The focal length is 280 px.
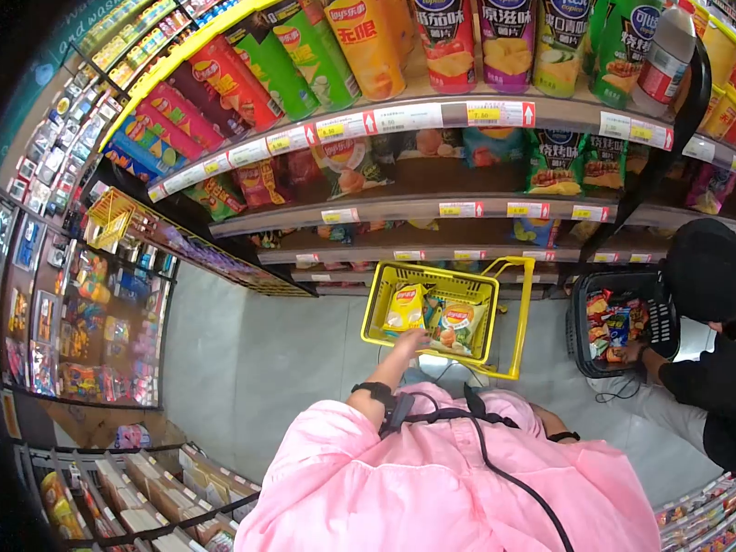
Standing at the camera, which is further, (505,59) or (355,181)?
(355,181)

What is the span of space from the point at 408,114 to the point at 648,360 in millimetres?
968

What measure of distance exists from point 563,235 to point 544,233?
0.095 metres

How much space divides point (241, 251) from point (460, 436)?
106.7 centimetres

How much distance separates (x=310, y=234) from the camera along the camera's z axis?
0.990m

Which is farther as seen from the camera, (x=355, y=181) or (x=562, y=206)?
(x=562, y=206)

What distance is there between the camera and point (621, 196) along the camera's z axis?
0.422 meters

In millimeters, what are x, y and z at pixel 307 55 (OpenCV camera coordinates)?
(-86, -271, 268)

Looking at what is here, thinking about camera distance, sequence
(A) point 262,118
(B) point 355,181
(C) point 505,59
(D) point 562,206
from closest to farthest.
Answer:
(C) point 505,59 → (A) point 262,118 → (B) point 355,181 → (D) point 562,206

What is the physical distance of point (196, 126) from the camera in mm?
386

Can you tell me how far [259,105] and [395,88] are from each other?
0.215 meters

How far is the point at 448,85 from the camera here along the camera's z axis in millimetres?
304

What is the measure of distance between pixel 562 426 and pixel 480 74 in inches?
25.41

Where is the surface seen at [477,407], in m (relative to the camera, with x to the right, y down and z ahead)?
(0.182, 0.227, 0.420)

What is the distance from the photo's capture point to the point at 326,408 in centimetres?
36.4

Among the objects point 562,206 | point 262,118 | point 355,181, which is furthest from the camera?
point 562,206

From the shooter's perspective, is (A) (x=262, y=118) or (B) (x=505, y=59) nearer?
(B) (x=505, y=59)

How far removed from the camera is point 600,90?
22.4cm

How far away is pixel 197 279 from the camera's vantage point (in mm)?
2052

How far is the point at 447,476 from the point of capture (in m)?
0.201

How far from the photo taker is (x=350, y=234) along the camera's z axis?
0.932 m

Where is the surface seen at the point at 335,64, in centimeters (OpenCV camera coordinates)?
(-5.2, -27.5, 29.2)

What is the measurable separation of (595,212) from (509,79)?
39.3 centimetres
